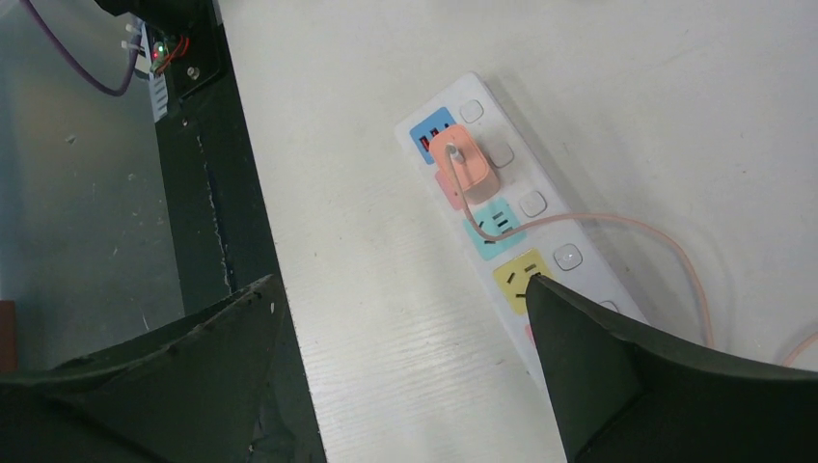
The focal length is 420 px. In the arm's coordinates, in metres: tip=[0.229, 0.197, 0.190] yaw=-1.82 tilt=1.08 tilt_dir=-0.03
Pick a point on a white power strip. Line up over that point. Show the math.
White power strip: pixel (552, 250)
Going straight down, the gripper lands at: (485, 285)
Offset right in the image ≈ 0.043 m
Offset up in the image ≈ 0.021 m
Image right, in the arm's axes = (cos(yaw), sin(yaw)) = (cos(-1.82), sin(-1.82)) = (-0.247, -0.969)
Image up, in the arm's axes = (-sin(yaw), cos(yaw)) = (0.969, -0.247)
Move = offset right × image right + offset up × image up = 0.043 × (-0.247, -0.969) + 0.021 × (0.969, -0.247) = (0.010, -0.047) m
Goal = tip + move = (0.229, 0.197) + (0.010, -0.047) = (0.239, 0.150) m
Distance to move = √(0.010² + (-0.047)²) = 0.048 m
Lined up to begin with (within 0.02 m)? 0.048 ≥ 0.02, so no
